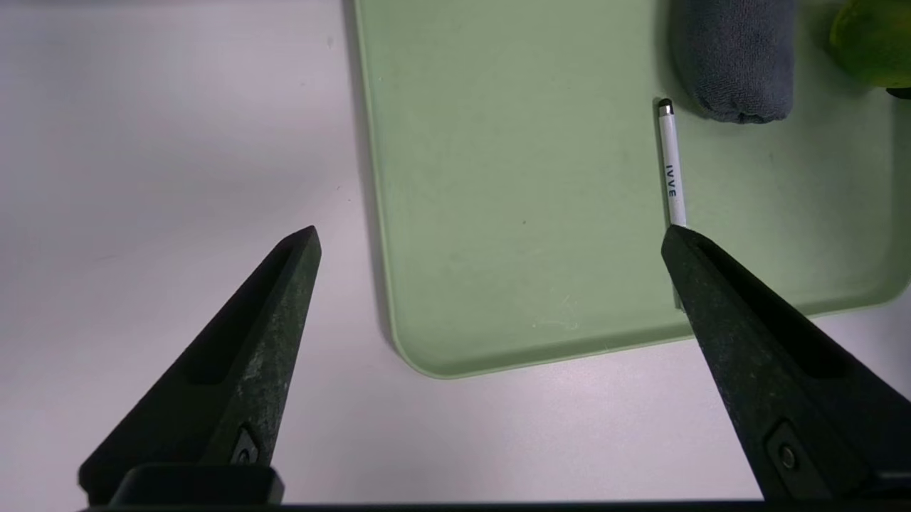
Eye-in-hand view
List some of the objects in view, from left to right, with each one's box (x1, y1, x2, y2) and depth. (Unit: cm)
1. green tray: [357, 0, 911, 378], 28.1 cm
2. white pen: [658, 98, 687, 227], 29.3 cm
3. gray cloth: [670, 0, 796, 123], 25.6 cm

